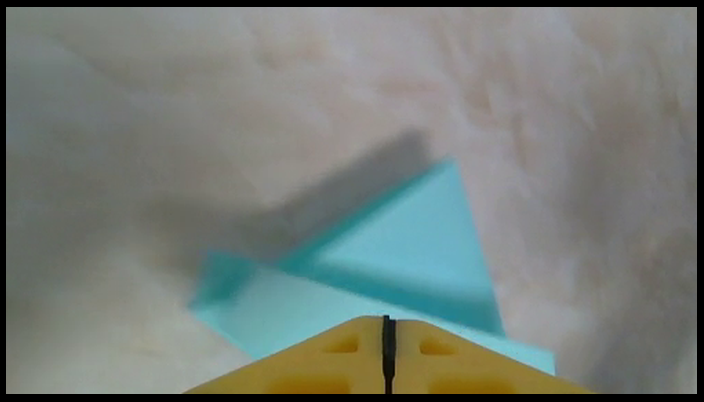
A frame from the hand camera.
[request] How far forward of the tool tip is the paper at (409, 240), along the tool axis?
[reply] about 58 mm
